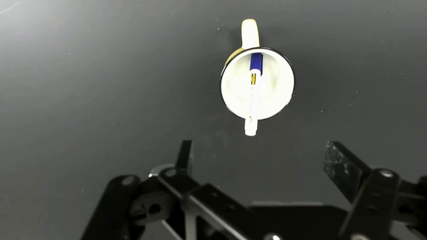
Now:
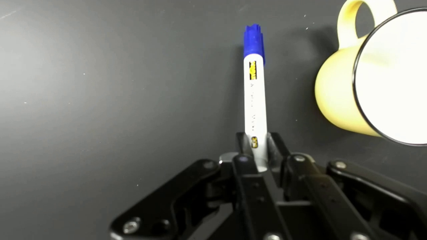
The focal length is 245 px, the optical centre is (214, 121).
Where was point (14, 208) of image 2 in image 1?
[38, 134]
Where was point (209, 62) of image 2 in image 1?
[150, 49]
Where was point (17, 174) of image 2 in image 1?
[35, 114]
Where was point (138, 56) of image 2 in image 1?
[102, 43]
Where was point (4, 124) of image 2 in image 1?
[21, 84]
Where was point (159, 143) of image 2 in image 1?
[122, 100]
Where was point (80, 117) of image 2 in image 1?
[69, 82]
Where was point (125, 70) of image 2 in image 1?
[94, 52]
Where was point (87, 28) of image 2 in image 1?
[64, 21]
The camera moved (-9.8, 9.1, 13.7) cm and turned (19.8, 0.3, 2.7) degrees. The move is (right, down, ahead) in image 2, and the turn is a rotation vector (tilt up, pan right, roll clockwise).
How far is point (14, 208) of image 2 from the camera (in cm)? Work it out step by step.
Same point in image 1: (38, 134)
Lens distortion: small
With the camera's turn undone = (38, 134) rotated by (-19.8, -0.3, -2.7) degrees = (23, 234)
Parallax in y = 234 - 208 = 26 px
Pixels from centre = 234 - 121 = 113 px
Depth = (focal length * move down - pixels from centre * move ahead) / parallax = (245 * 9.1 - 113 * 13.7) / 26 = (2229.5 - 1548.1) / 26 = 681.4 / 26 = 26.2 cm
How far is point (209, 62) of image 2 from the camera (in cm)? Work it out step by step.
Same point in image 1: (150, 49)
Lens distortion: small
With the camera's turn undone = (150, 49) rotated by (-19.8, -0.3, -2.7) degrees = (150, 139)
Parallax in y = 139 - 62 = 77 px
Pixels from centre = 139 - 121 = 18 px
Depth = (focal length * move down - pixels from centre * move ahead) / parallax = (245 * 9.1 - 18 * 13.7) / 77 = (2229.5 - 246.6) / 77 = 1982.9 / 77 = 25.8 cm
